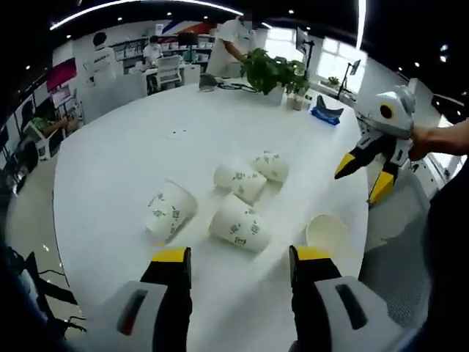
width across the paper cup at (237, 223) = 56 millimetres
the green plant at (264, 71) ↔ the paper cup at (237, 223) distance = 716 millimetres
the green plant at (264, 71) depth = 619 millimetres
